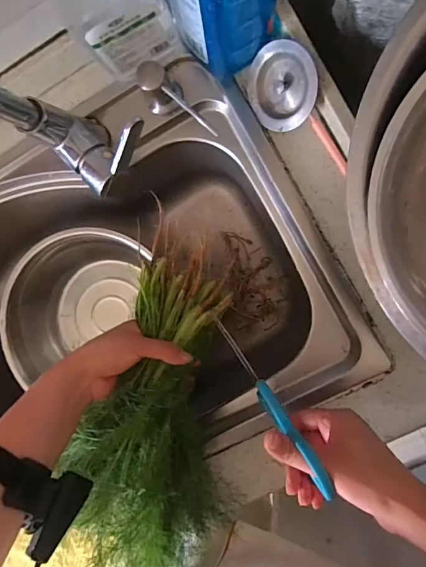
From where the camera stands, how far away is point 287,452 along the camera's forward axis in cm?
34.1

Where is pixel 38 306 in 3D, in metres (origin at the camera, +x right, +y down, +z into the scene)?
(-0.262, 0.033, 0.612)

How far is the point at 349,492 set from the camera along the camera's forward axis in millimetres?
329

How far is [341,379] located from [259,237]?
254mm

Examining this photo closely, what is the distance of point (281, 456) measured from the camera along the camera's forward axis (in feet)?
1.115

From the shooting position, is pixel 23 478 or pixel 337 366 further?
pixel 337 366

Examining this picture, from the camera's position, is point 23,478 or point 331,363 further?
point 331,363

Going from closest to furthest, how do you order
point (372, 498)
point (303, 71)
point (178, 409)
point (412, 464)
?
point (372, 498), point (303, 71), point (178, 409), point (412, 464)

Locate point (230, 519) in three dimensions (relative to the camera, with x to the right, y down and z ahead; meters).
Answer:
(0.019, 0.256, 0.456)

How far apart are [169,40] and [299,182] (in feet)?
0.661

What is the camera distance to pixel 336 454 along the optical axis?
0.344 m

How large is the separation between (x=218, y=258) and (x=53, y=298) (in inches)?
10.28

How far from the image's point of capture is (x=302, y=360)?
464 millimetres

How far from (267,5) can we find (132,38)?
13.0 cm

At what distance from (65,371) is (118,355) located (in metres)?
0.052

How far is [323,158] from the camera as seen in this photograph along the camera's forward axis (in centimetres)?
42.9

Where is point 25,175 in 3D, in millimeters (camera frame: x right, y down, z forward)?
(-229, -133, 487)

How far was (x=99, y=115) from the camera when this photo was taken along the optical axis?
0.461 meters

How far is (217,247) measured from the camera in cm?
63.2

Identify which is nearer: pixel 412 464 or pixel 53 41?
pixel 53 41

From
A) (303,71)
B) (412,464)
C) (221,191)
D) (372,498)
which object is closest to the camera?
(372,498)

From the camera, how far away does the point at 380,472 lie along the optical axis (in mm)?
328

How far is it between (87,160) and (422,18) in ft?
0.990
